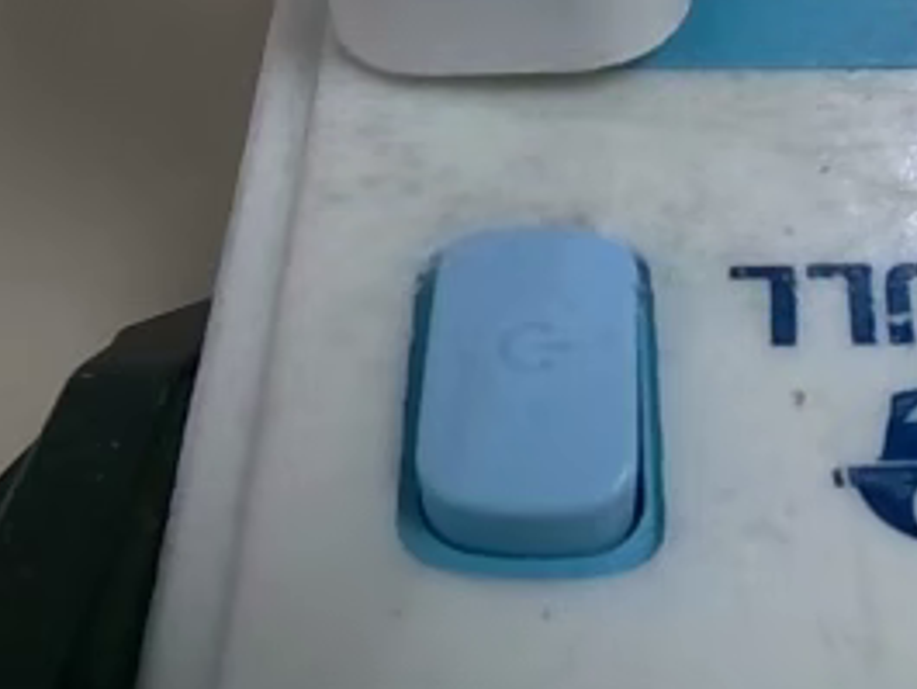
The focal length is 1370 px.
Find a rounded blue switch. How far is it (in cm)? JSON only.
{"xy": [527, 451], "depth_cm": 6.6}
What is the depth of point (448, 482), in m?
0.065
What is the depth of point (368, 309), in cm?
7.5
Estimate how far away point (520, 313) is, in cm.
7.1
